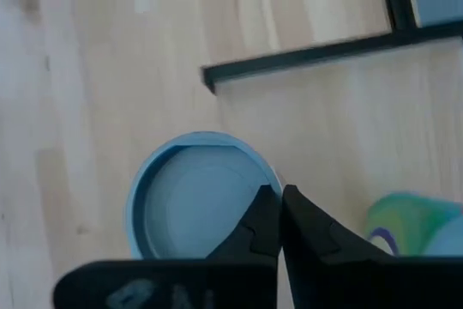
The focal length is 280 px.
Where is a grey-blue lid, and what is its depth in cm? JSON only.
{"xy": [199, 179], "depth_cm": 11.2}
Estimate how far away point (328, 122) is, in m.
0.218
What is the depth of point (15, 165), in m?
0.406
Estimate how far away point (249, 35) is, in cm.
37.7
